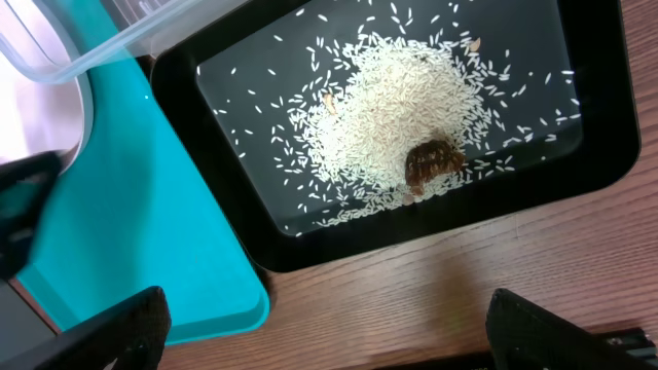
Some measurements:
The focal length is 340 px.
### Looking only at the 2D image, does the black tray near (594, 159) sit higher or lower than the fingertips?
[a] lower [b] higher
[b] higher

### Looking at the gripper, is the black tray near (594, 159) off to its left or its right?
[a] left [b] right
[b] right

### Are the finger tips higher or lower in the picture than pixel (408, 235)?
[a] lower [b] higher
[a] lower

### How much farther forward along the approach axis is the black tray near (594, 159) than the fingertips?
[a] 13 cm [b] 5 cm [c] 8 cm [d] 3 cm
[a] 13 cm

